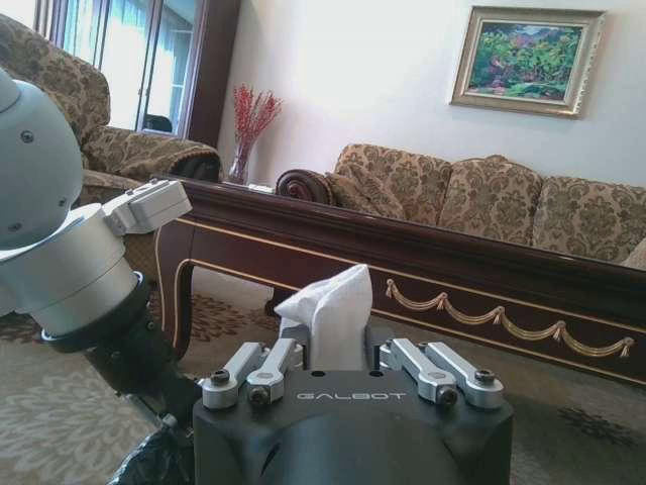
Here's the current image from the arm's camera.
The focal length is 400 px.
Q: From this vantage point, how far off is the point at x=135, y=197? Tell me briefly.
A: Close to 0.27m.
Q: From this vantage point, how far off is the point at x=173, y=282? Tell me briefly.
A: Close to 1.02m.
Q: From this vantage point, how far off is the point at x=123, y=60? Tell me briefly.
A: Close to 3.17m.
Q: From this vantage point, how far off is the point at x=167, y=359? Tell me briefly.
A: Close to 0.28m.
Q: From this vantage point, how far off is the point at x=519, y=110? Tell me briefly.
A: Close to 2.60m.
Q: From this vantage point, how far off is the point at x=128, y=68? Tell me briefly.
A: Close to 3.15m.
